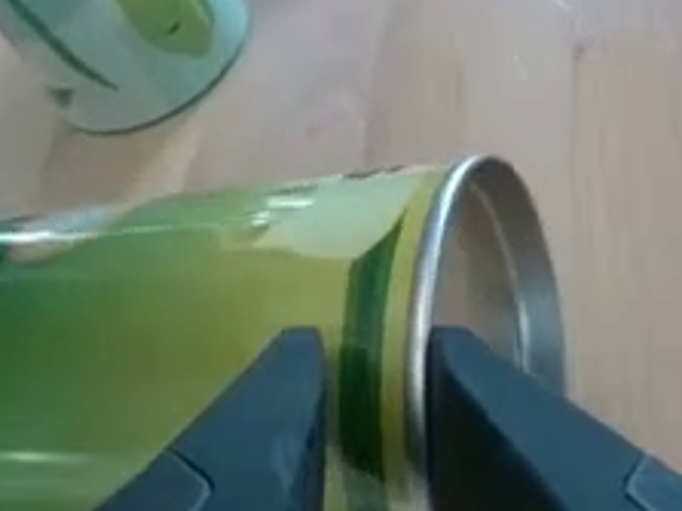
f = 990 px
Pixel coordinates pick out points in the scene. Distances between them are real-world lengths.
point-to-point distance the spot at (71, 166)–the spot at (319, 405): 21 centimetres
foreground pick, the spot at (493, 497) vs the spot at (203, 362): The spot at (493, 497)
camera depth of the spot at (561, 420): 8 centimetres
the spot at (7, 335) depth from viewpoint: 13 centimetres
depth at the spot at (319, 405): 9 centimetres
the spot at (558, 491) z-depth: 7 centimetres
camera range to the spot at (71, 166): 28 centimetres
